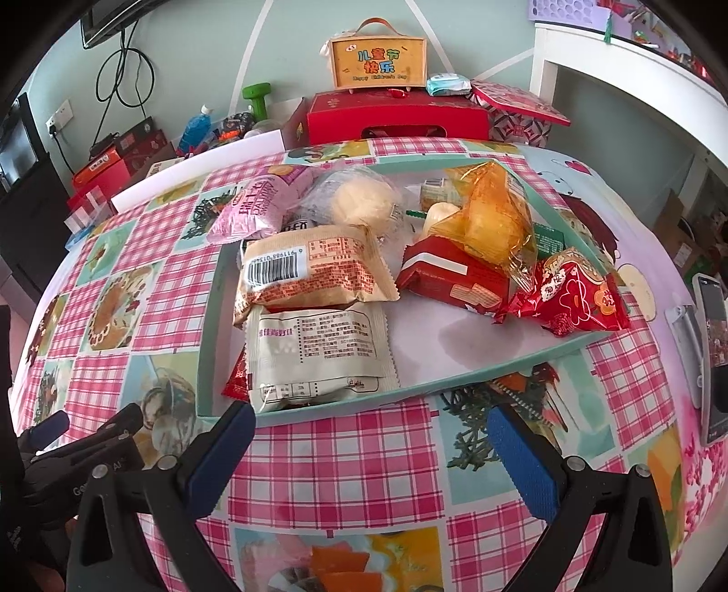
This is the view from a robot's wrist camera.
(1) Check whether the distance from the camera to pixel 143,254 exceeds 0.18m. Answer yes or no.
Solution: yes
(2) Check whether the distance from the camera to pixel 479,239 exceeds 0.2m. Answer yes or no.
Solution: no
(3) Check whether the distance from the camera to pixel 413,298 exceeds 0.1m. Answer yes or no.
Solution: yes
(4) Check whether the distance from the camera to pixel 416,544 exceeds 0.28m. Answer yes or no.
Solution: no
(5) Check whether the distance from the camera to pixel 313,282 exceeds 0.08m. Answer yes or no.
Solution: yes
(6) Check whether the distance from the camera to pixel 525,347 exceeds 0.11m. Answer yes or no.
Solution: yes
